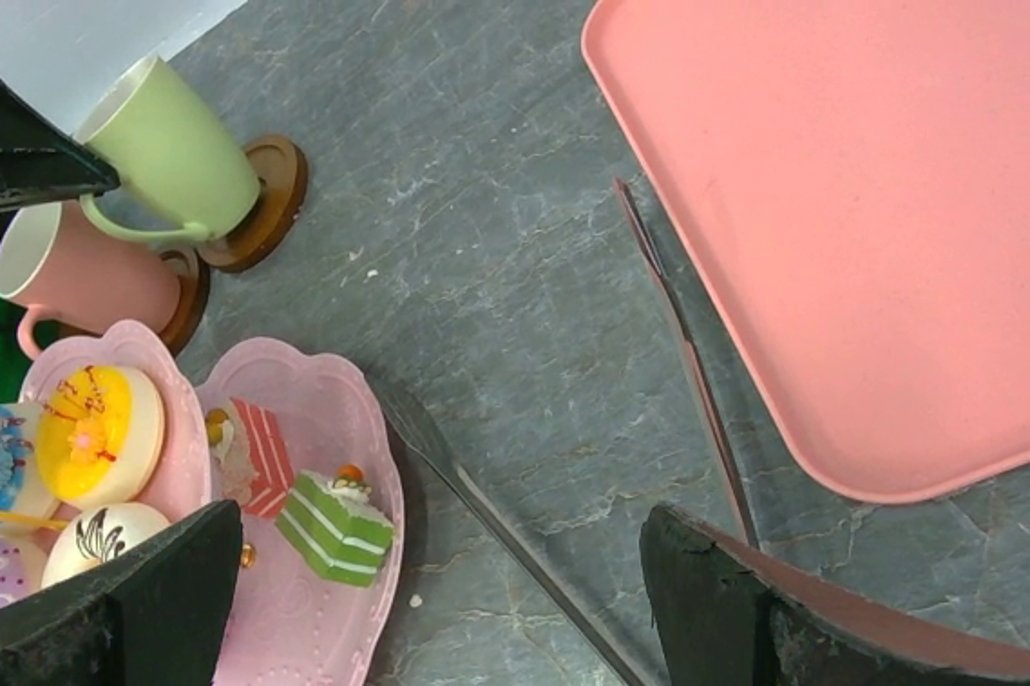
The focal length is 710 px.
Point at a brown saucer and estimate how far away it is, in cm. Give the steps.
Pixel: (279, 163)
Edge pixels: (228, 272), (289, 141)
Size in pixels = sqrt((289 - 228)^2 + (272 - 141)^2) = 145 px
Physical size ≈ 10.5 cm
Depth = focal length * physical size / size in pixels = 710 * 10.5 / 145 = 51.4 cm
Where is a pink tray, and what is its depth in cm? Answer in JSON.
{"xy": [831, 145], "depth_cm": 29.4}
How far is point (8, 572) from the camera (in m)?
0.32
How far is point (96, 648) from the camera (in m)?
0.09
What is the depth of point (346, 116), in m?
0.50
